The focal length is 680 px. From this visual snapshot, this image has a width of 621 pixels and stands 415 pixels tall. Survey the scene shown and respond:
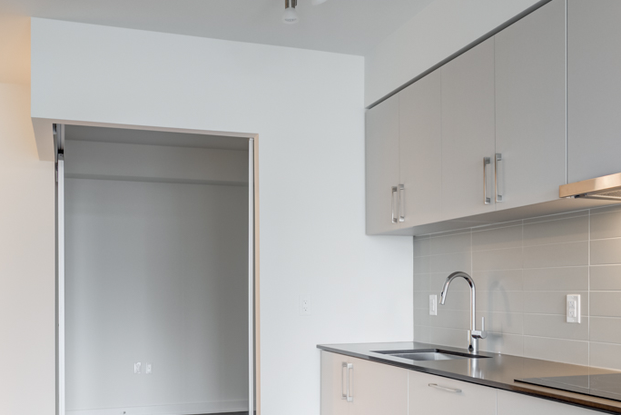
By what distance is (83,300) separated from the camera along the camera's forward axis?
632 centimetres

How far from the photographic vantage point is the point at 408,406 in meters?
2.81

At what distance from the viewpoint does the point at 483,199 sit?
9.40ft

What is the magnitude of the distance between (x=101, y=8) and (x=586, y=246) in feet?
8.03

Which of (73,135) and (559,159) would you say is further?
(73,135)

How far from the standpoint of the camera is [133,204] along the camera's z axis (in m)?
6.60

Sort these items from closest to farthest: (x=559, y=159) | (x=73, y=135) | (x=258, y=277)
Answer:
(x=559, y=159) → (x=258, y=277) → (x=73, y=135)

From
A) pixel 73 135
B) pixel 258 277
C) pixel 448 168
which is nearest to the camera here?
pixel 448 168

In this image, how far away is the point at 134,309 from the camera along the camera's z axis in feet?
21.3

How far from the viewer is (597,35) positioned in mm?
2332

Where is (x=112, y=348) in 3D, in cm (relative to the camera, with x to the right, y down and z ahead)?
(-192, 137, 636)

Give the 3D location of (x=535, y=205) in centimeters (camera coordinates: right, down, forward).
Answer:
(83, 1, 259)

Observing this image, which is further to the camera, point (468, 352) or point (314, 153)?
point (314, 153)

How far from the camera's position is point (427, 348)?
363 cm

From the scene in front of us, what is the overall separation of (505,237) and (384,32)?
1.31 m

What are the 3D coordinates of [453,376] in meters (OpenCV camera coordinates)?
(0.53, 0.64, 2.49)

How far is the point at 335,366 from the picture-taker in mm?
3586

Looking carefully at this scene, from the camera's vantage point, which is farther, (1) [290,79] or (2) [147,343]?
(2) [147,343]

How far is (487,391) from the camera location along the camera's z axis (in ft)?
7.51

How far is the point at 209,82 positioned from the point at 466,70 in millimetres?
1397

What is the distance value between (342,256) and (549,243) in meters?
1.31

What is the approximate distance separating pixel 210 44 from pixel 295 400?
2.00m

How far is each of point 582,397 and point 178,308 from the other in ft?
17.1
